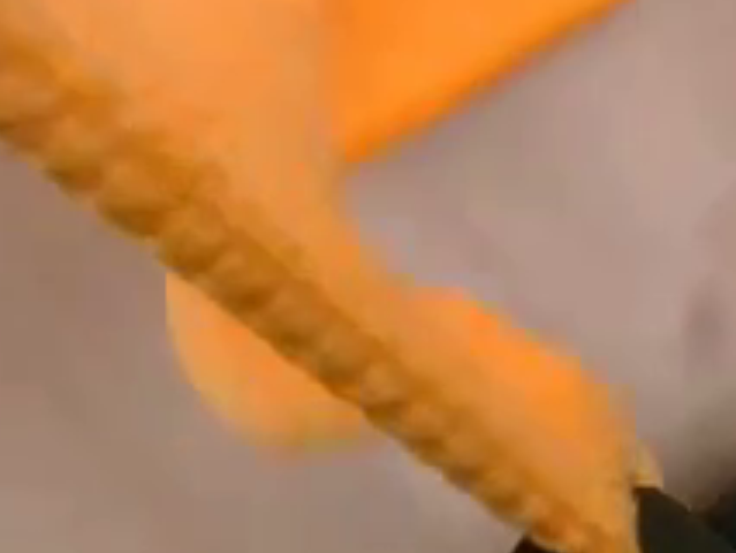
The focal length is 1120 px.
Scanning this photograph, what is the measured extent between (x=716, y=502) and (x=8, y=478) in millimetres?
171

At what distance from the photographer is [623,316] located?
0.27 metres

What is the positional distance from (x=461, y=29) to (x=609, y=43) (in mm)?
35

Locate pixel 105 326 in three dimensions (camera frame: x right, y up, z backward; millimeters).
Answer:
(-58, -12, -264)

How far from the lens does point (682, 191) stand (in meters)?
0.26

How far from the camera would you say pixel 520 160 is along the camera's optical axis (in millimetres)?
259

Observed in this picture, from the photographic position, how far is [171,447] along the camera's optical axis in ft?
0.89

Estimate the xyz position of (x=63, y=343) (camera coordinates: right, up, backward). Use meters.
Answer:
(-0.067, -0.016, -0.264)

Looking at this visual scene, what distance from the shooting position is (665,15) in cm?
25.4

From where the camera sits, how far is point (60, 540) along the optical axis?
274 mm

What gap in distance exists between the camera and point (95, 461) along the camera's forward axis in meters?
0.27

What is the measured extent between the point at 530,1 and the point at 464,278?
65 mm

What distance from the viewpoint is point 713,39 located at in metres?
0.26

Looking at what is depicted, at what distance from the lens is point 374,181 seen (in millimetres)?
259

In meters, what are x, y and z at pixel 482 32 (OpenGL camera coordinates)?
(0.026, 0.054, -0.249)
